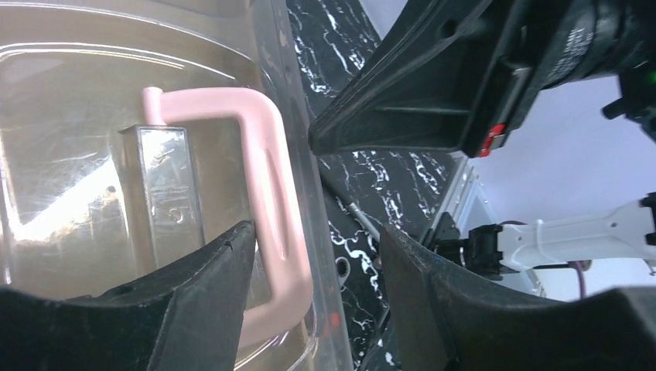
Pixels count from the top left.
How far from the camera would you say the surface at (237, 309) is? Use a full sentence.
Answer: The estimated depth of the surface at (237, 309) from the camera is 11.5 cm.
If you measured from the camera, how much farther would the surface at (276, 314) be than the surface at (29, 331)? Use a full sentence.
Answer: From the viewpoint, the surface at (276, 314) is farther than the surface at (29, 331) by approximately 10.5 cm.
Roughly how far is the surface at (593, 209) from the surface at (454, 167) in the actual scene? Use a full sentence.
Answer: The straight-line distance between the surface at (593, 209) and the surface at (454, 167) is 31.7 cm.
Estimate the camera's range to the surface at (538, 241). Use a full sentence.
Answer: From the lens, the surface at (538, 241) is about 49.5 cm away.
40 cm — is the surface at (454, 167) closer than that to the camera? Reply YES or NO.
Answer: NO
does the surface at (593, 209) exceed 120 cm in distance from the camera
Reply YES or NO.
Answer: NO
Give the depth of the surface at (518, 135) relative to the camera. Use a full sentence.
Answer: The camera is separated from the surface at (518, 135) by 72.3 cm.
